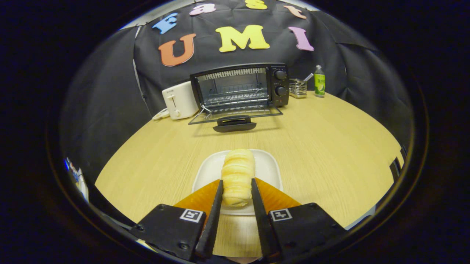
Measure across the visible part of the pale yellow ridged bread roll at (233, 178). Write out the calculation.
Actual size ≈ 4.0 cm
Opposite edges: (220, 178), (252, 178)
Size in pixels = 252 - 220 = 32 px
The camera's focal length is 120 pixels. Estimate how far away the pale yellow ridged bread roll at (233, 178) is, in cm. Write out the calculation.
Distance = focal length · actual size / size in pixels = 120 · 4.0 / 32 = 15.0 cm
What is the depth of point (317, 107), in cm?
39.0
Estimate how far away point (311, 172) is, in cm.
16.3
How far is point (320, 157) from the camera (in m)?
0.189
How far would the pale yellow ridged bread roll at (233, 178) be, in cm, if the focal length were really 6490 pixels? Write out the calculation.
Distance = focal length · actual size / size in pixels = 6490 · 4.0 / 32 = 811.2 cm
